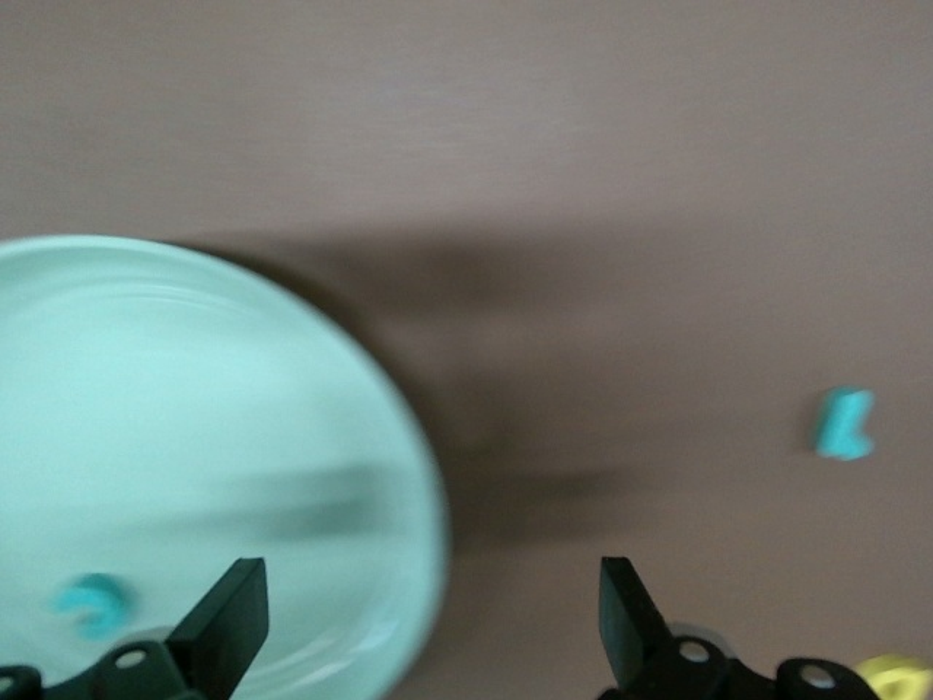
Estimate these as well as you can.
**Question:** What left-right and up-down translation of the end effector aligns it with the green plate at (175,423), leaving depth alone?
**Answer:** Translate 90 mm to the left and 37 mm up.

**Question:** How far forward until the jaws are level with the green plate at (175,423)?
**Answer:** Around 29 mm forward.

